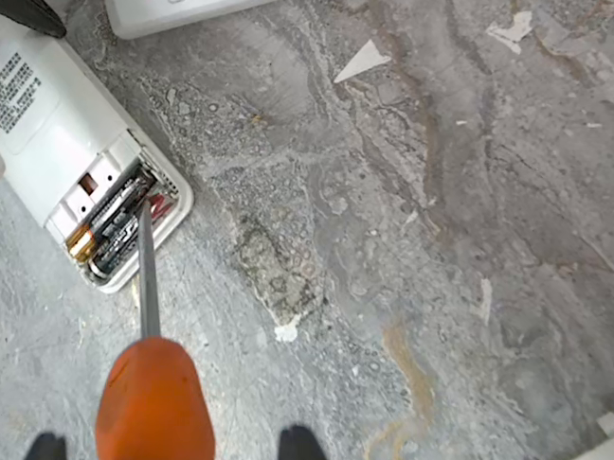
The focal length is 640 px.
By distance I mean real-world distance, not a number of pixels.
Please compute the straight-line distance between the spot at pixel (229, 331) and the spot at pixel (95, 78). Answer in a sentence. Taking depth into account, the spot at pixel (229, 331) and the spot at pixel (95, 78) are 0.106m apart.
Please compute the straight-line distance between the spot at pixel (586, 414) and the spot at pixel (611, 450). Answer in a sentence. Taking depth into account, the spot at pixel (586, 414) and the spot at pixel (611, 450) are 0.014m apart.
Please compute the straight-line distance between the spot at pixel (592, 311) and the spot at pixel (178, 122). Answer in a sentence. Taking depth into account, the spot at pixel (592, 311) and the spot at pixel (178, 122) are 0.148m apart.
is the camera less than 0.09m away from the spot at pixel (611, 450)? Nope.
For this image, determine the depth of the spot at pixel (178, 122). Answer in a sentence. The distance from the camera to the spot at pixel (178, 122) is 0.243m.
